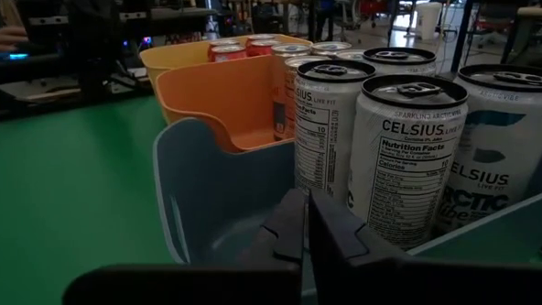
> Depth check: is the spot at (x=380, y=247) in front of the white cans at (x=404, y=157) from the camera's point of view? Yes or no?
Yes
> Between the spot at (x=200, y=69) and the spot at (x=335, y=186), which is at greater depth? Answer in a sentence.
Between the spot at (x=200, y=69) and the spot at (x=335, y=186), the object deeper in the scene is the spot at (x=200, y=69).
> i need the depth for the spot at (x=471, y=122)
Answer in a sentence.
The distance between the camera and the spot at (x=471, y=122) comes out to 181 millimetres.
> Is the distance from the camera to the spot at (x=223, y=240) greater than the distance to the spot at (x=5, y=137)? Yes or no?
No
> Let me check the distance from the white cans at (x=404, y=157) to the spot at (x=319, y=72). Answer in a sentence.
The real-world distance between the white cans at (x=404, y=157) and the spot at (x=319, y=72) is approximately 86 millimetres.
> Length of the straight line joining the spot at (x=380, y=247) and the spot at (x=471, y=122)? Answer in a sentence.
The estimated distance from the spot at (x=471, y=122) to the spot at (x=380, y=247) is 158 millimetres.
> How far off is the spot at (x=319, y=72) from whoever took this picture? Answer in a sentence.
The depth of the spot at (x=319, y=72) is 211 millimetres.
> Judging from the image, how far is the spot at (x=200, y=69) from the spot at (x=5, y=137)? Answer in a sentence.
Measured in 3D, the distance from the spot at (x=200, y=69) to the spot at (x=5, y=137) is 396 millimetres.
